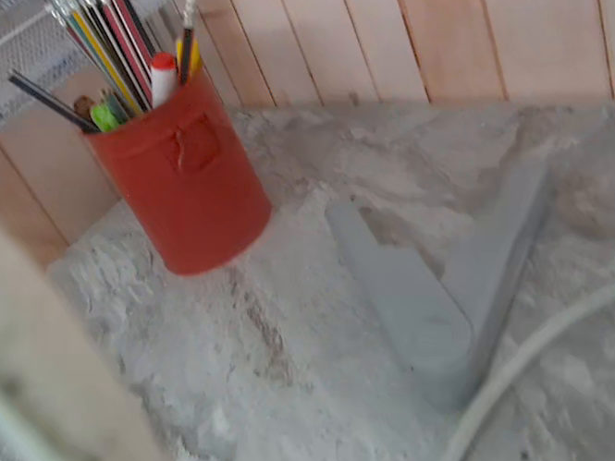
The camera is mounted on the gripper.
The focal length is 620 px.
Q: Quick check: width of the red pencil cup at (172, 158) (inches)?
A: 3.3 in
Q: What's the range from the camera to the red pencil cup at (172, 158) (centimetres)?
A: 39.6 cm
